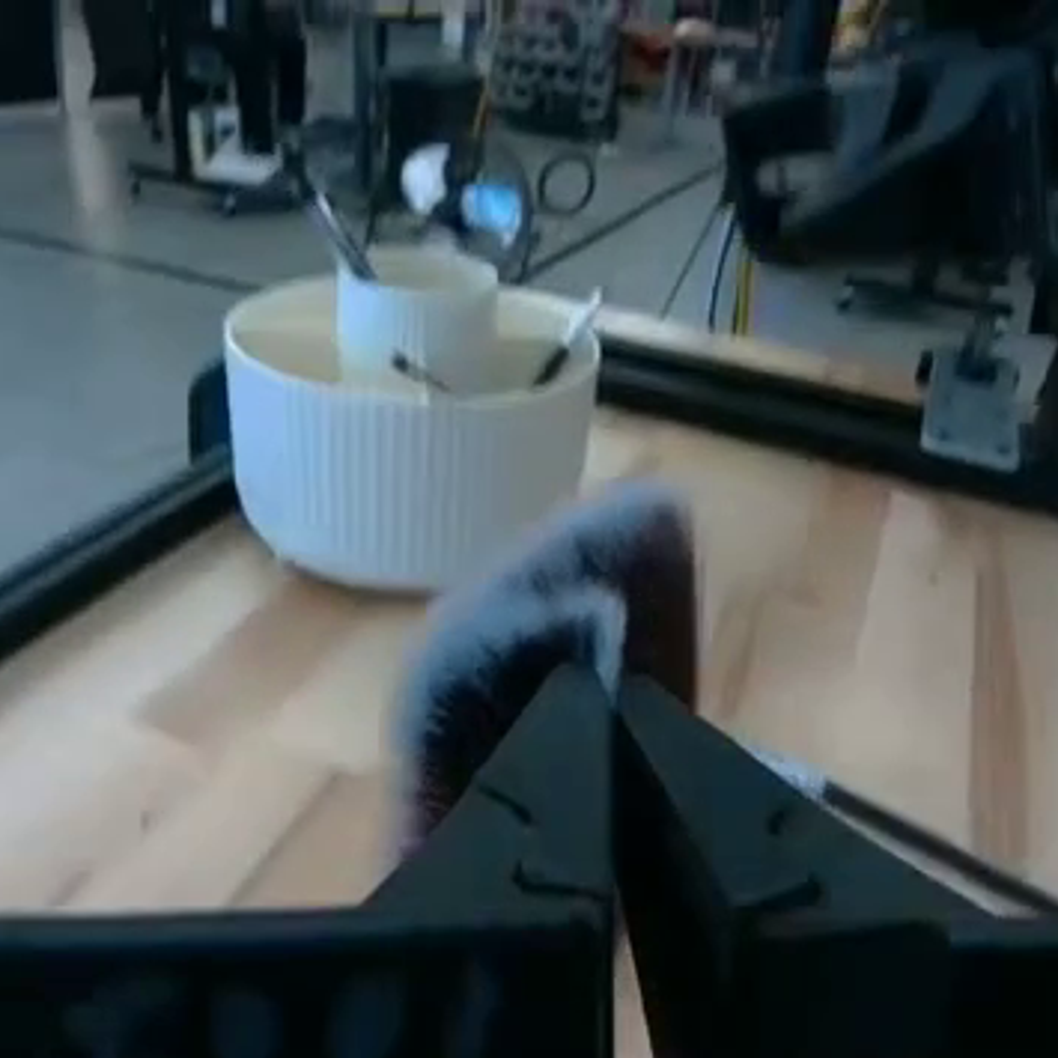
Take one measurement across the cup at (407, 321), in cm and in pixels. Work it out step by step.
True size ≈ 6.0 cm
Edge pixels: (338, 321), (496, 321)
Size in the image = 496 - 338 = 158 px
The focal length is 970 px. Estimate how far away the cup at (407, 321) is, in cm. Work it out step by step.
Depth = focal length * true size / size in the image = 970 * 6.0 / 158 = 36.8 cm
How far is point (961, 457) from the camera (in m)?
0.505
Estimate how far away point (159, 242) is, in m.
3.644
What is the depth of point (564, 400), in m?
0.359
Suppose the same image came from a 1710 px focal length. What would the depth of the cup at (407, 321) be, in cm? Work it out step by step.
Depth = focal length * true size / size in the image = 1710 * 6.0 / 158 = 64.9 cm
